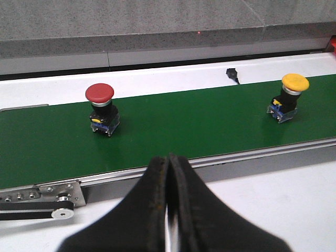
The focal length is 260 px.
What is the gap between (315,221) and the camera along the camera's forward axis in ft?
1.239

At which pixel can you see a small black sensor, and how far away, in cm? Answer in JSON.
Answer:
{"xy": [232, 74], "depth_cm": 62.0}

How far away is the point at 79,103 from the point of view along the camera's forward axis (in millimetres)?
440

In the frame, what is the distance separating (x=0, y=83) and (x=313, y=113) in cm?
63.7

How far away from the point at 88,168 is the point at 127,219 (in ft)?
0.990

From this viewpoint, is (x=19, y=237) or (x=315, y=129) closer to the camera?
(x=19, y=237)

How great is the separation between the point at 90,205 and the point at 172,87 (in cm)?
30.9

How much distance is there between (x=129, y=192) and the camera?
0.276 ft

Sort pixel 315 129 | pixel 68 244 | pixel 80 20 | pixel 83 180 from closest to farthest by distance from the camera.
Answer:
pixel 68 244
pixel 83 180
pixel 315 129
pixel 80 20

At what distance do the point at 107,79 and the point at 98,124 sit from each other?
255mm

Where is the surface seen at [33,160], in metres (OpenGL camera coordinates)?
(-0.185, -0.062, -0.356)

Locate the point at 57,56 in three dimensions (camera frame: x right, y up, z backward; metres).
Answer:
(-0.247, 0.128, -0.577)

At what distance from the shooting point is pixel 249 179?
0.427 meters

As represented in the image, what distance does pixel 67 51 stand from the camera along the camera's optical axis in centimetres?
56.3

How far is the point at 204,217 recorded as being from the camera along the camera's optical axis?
0.227 feet

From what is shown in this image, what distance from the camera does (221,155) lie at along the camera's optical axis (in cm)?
37.6

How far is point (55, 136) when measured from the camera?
38.7 cm

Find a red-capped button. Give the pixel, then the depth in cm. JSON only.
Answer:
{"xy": [101, 108], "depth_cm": 35.3}

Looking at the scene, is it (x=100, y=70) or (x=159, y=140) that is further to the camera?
(x=100, y=70)
